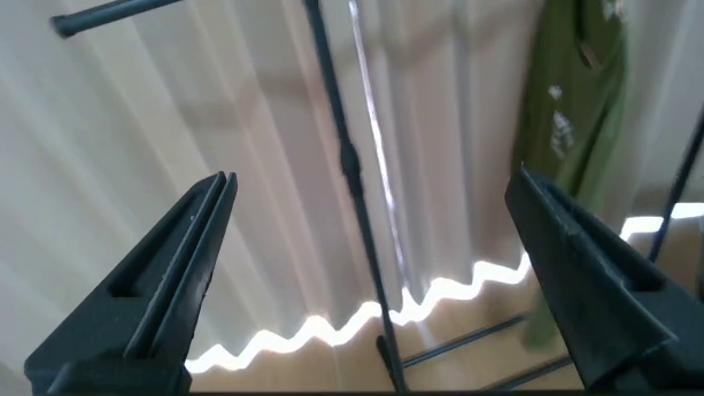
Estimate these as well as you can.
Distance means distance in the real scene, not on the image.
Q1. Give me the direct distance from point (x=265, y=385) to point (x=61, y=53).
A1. 37.4 inches

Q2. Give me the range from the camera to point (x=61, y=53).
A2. 23.2 inches

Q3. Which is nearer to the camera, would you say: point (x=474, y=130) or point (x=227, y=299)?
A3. point (x=474, y=130)

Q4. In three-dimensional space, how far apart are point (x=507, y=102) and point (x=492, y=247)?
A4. 17.9 inches

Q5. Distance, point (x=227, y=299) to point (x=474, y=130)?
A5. 29.6 inches

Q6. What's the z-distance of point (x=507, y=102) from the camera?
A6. 31.9 inches

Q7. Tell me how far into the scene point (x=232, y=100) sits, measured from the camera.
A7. 26.7 inches

